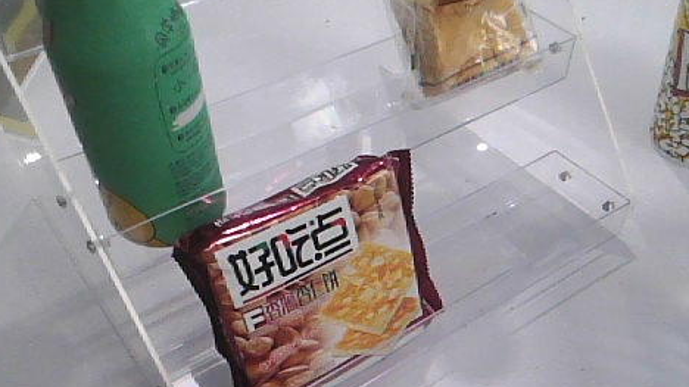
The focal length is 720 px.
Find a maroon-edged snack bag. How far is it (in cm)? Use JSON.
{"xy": [312, 280], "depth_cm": 40.0}
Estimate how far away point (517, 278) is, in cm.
52.1
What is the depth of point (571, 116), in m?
0.654
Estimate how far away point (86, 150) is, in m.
0.364
